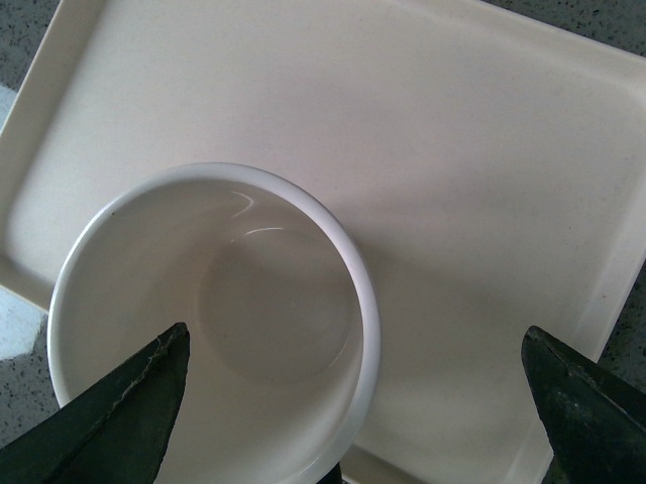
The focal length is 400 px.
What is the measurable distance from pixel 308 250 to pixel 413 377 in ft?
0.248

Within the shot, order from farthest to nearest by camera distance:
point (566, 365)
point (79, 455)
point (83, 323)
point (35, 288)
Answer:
point (35, 288), point (83, 323), point (566, 365), point (79, 455)

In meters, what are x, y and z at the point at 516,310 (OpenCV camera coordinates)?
(0.086, 0.028, 0.179)

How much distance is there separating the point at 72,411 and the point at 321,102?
168mm

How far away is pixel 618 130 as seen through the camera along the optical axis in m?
0.179

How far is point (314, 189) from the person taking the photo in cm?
19.4

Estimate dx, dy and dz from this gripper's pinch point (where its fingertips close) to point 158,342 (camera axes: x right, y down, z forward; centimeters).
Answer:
(-4.4, -0.1, -1.2)

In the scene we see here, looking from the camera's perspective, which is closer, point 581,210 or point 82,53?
point 581,210

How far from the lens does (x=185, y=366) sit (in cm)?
9.8

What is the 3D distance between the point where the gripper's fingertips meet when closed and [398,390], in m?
0.096

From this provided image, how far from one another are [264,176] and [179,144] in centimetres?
11.7

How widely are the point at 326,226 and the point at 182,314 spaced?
102 mm

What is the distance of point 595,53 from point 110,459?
0.224m

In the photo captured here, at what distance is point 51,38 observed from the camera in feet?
0.681

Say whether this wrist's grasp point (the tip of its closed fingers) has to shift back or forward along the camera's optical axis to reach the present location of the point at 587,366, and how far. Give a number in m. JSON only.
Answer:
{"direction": "back", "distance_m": 0.018}

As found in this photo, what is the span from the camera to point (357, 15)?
198 millimetres

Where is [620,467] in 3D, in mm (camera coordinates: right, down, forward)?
(53, 40, 71)

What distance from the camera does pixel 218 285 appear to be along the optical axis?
194mm

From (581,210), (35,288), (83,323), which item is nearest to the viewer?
(83,323)

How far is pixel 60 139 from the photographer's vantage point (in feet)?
0.700

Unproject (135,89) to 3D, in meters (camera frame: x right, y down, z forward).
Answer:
(-0.098, -0.083, 0.210)

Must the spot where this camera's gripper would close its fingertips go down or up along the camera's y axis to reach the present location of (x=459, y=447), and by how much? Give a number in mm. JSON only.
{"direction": "down", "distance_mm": 67}

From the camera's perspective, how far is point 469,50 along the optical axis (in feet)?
0.621

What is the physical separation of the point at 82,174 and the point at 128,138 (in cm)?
3.2

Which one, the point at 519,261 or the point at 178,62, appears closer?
the point at 519,261

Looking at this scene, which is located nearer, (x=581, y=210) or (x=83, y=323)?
(x=83, y=323)

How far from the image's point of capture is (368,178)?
0.626ft
